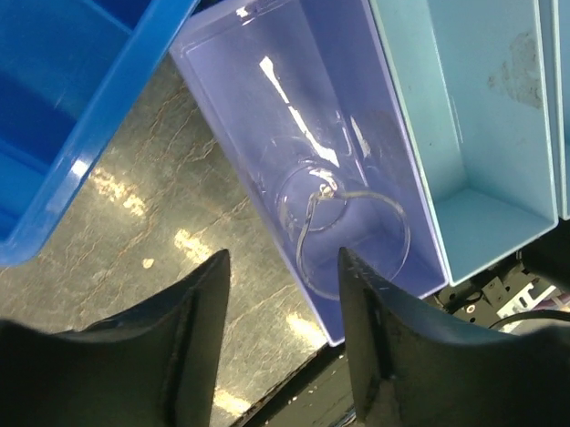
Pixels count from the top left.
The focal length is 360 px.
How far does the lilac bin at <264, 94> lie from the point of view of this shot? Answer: 7.8 inches
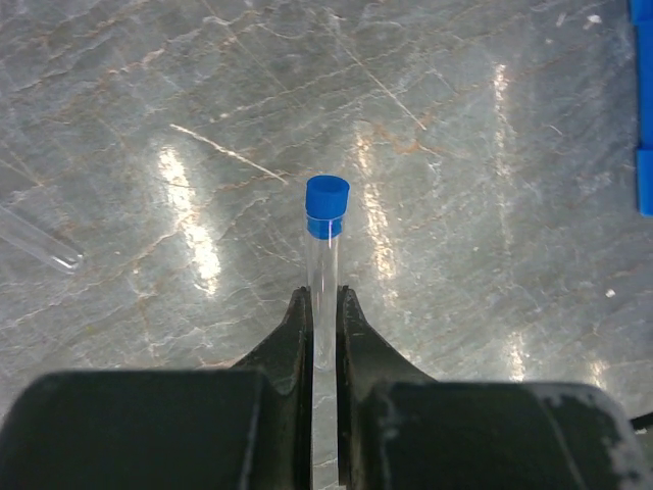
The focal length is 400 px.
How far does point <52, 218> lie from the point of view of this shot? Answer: 8.4 inches
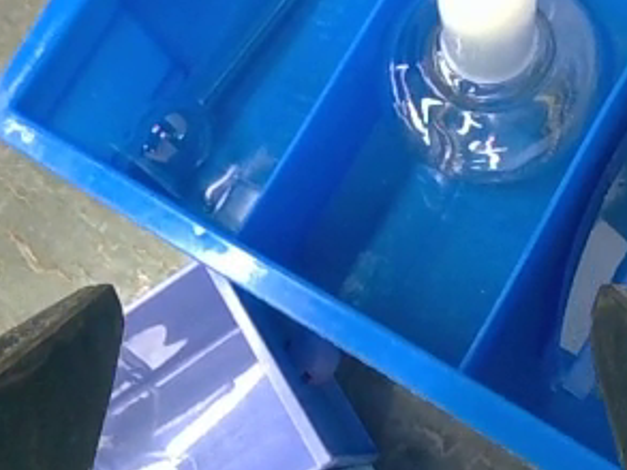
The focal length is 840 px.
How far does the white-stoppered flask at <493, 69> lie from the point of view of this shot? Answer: 9.5 inches
